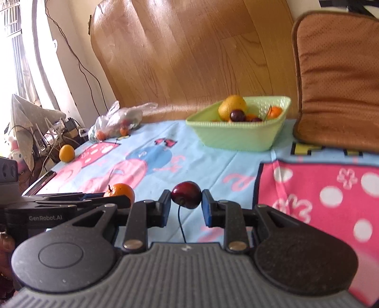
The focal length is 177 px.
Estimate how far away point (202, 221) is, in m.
0.18
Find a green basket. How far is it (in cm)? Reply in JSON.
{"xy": [239, 135], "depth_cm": 25.0}
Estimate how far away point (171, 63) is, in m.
0.47
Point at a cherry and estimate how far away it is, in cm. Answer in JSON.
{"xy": [186, 195], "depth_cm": 13.9}
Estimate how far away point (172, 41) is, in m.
0.42
